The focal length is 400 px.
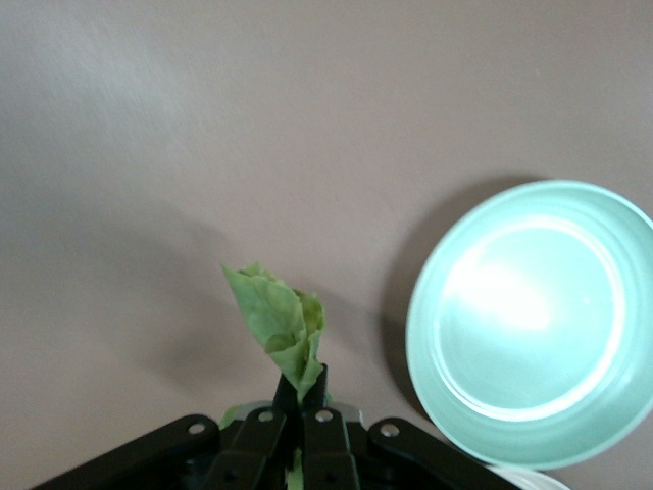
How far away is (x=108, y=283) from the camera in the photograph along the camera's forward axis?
0.252 meters

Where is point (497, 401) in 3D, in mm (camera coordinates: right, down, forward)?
(120, 109, 282)

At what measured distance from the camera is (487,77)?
0.264m

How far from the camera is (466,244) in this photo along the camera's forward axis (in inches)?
10.31

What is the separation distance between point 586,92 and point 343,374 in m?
0.260

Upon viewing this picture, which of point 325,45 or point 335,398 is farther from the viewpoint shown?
point 335,398

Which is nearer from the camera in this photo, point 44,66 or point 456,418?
point 44,66

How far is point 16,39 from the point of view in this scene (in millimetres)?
230

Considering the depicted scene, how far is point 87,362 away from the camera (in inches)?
10.10

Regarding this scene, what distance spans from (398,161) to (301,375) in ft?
0.556

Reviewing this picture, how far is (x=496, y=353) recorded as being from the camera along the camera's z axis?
0.915ft

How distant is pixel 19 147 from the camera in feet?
0.774

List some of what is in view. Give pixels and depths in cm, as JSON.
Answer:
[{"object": "lettuce", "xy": [281, 322], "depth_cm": 14.3}]

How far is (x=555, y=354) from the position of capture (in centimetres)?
28.4

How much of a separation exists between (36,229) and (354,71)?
0.731ft

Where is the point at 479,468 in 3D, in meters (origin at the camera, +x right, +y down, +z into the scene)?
(0.036, 0.053, 0.095)

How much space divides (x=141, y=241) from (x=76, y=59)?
11.4cm

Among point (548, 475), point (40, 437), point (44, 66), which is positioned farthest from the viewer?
point (548, 475)
